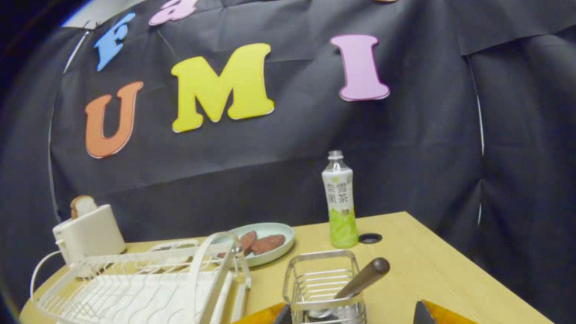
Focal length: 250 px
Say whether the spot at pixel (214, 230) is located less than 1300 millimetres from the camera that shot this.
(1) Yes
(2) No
1

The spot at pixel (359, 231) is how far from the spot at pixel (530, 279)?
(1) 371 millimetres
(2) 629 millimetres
2

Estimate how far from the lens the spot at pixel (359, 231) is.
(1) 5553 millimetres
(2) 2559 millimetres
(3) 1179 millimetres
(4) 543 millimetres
4

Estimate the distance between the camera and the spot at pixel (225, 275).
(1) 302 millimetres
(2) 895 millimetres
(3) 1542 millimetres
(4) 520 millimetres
1

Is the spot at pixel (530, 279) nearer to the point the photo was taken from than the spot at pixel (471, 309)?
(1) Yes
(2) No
2

